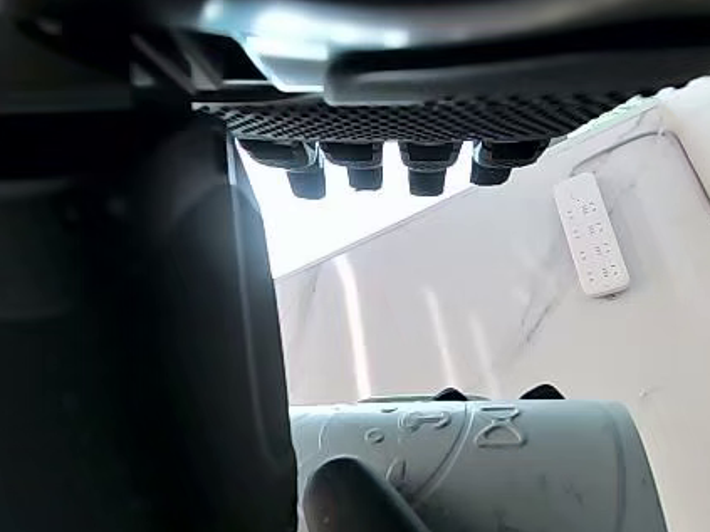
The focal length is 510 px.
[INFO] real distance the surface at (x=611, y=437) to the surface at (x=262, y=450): 7.1 centimetres
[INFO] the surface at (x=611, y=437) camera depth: 9.5 centimetres
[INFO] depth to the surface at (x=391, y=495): 9.2 centimetres
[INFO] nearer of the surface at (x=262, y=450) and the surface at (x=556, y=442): The surface at (x=262, y=450)
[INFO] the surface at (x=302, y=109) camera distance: 7.6 centimetres
